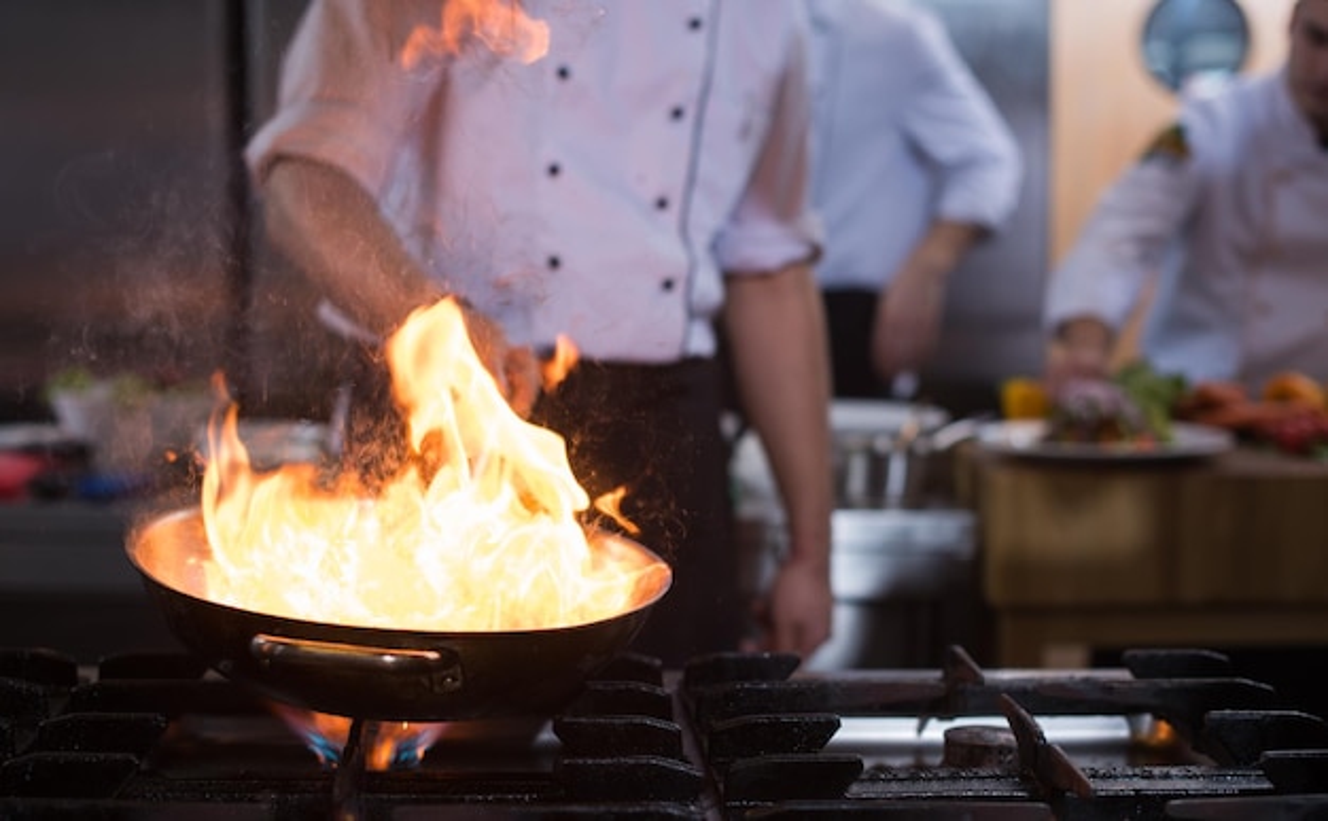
Find the distance between the spot at pixel <1051, 696> and the camera. Roughly is fine.

1.4 metres or so.

Camera-to-rolled-up sleeve @ <777, 185> range? Roughly is fine.

About 1.9 metres.

What distance is the blurred plate of food from the camera at? Roughly is fine.

Roughly 2.5 metres from the viewpoint.

is the black trousers @ <660, 486> behind the frying pan depth-wise
Return a boolean.

true

How far back from the lens is the spot at pixel <402, 510>? Roughly is fine.

It's 1.5 metres away.

